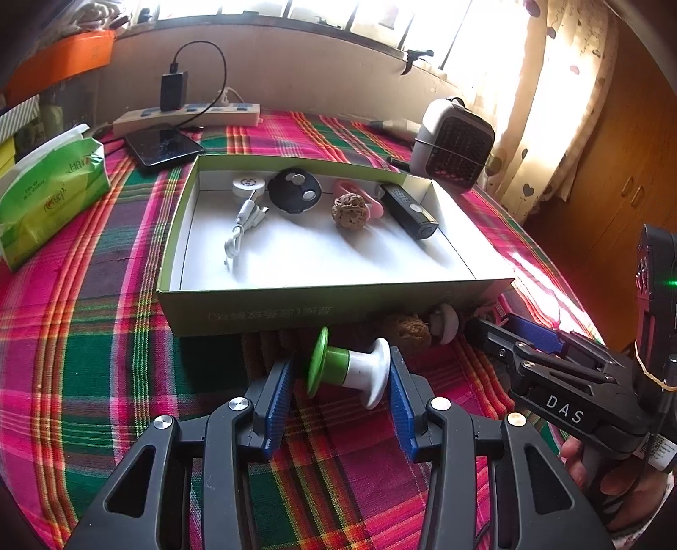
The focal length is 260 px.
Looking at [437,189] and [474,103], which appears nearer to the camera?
[437,189]

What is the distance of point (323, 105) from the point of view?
0.491 meters

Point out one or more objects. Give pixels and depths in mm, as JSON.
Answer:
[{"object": "green-and-white spool", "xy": [351, 367], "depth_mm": 109}, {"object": "box", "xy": [296, 311], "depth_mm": 124}]

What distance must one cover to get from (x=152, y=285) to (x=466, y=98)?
838mm

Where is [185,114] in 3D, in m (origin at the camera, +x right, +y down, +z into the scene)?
(-0.233, -0.263, 0.280)

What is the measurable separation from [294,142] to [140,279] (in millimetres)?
282

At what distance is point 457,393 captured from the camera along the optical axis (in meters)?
0.140

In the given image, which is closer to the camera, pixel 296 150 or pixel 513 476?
pixel 513 476

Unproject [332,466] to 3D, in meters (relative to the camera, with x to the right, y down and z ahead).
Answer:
(-0.003, 0.081, 0.098)

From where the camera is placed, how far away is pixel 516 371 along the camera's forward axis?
101 mm

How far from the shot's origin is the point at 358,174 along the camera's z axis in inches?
9.16

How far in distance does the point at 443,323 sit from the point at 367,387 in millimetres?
68

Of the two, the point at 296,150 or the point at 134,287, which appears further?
the point at 296,150

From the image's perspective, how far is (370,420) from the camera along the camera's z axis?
0.387 ft

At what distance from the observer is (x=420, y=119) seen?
57.6 cm

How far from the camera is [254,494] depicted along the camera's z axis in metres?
0.080

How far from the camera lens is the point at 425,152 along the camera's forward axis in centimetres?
31.1

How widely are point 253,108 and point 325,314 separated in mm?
388
